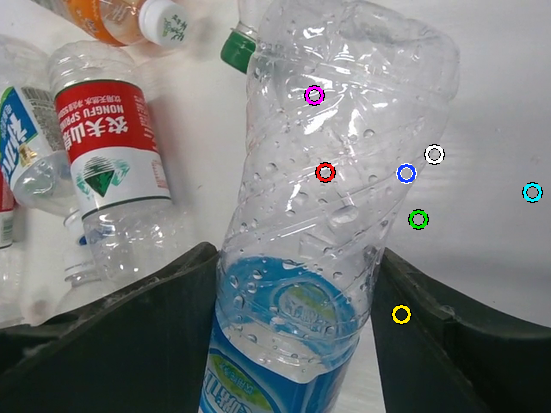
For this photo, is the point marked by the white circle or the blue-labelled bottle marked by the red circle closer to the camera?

the blue-labelled bottle marked by the red circle

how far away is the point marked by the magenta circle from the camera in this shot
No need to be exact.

approximately 14 centimetres

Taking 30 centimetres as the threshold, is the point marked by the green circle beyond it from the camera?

no

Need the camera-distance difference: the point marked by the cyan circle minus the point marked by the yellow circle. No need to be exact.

approximately 9 centimetres

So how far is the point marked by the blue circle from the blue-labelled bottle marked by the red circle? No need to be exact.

approximately 4 centimetres

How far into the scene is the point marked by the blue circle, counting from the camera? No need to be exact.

approximately 14 centimetres

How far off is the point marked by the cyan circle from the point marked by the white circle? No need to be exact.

approximately 5 centimetres

